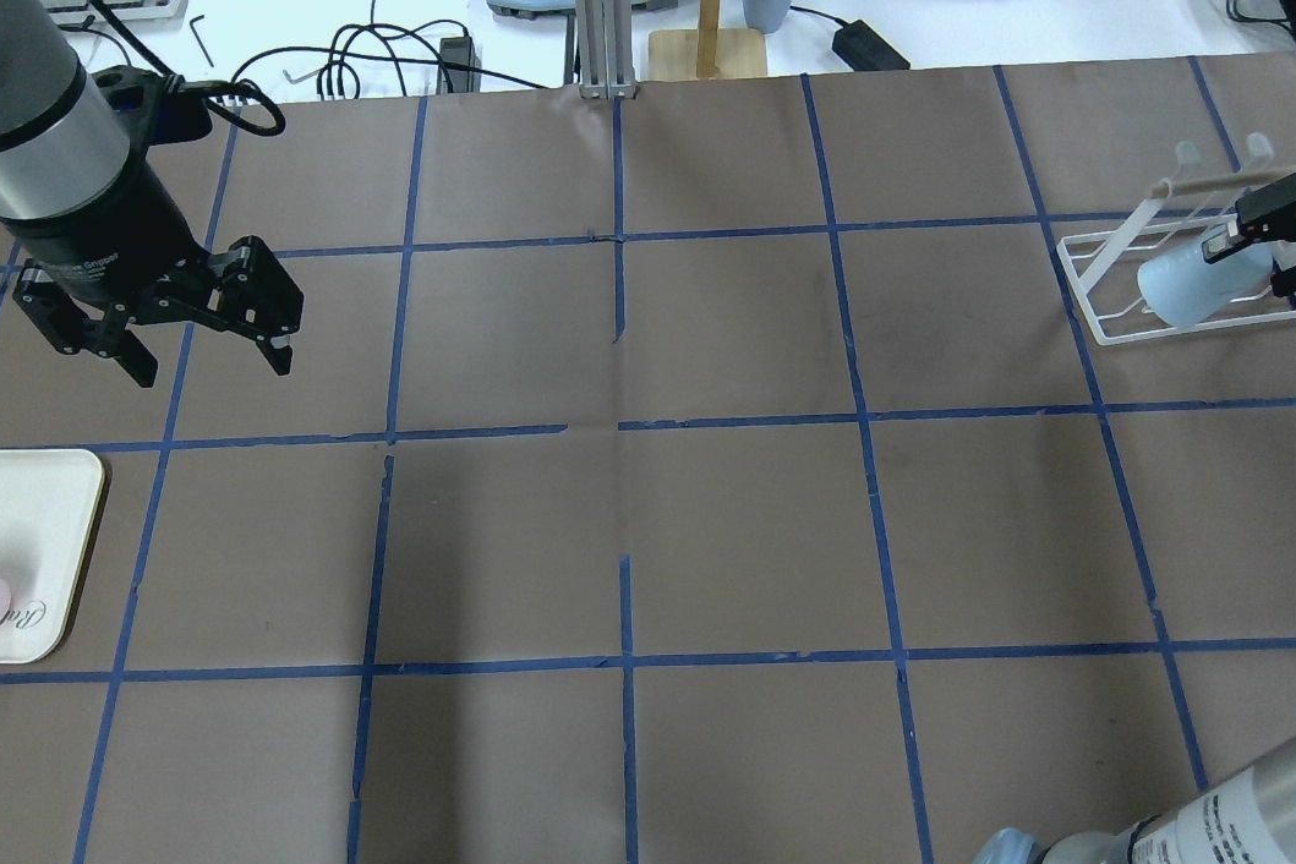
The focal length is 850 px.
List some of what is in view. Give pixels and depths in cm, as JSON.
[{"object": "wooden mug tree stand", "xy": [709, 50], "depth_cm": 114.2}, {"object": "cream serving tray", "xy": [33, 513], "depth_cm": 87.4}, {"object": "black power adapter", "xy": [863, 49], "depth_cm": 115.7}, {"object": "aluminium frame post", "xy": [603, 28], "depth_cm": 97.2}]
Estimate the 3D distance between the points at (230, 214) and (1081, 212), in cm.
98.9
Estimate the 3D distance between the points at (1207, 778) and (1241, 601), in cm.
16.8
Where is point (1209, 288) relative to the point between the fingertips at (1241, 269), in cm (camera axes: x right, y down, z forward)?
-2.0, 1.4, 1.2
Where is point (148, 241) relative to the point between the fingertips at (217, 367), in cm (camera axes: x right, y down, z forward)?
2.3, -5.4, -12.9
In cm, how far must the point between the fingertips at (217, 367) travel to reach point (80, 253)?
15.2
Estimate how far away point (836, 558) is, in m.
0.817
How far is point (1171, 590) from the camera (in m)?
0.785
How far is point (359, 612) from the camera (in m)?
0.820
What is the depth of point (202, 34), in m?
1.277
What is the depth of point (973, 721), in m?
0.746
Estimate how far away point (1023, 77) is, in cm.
104.5
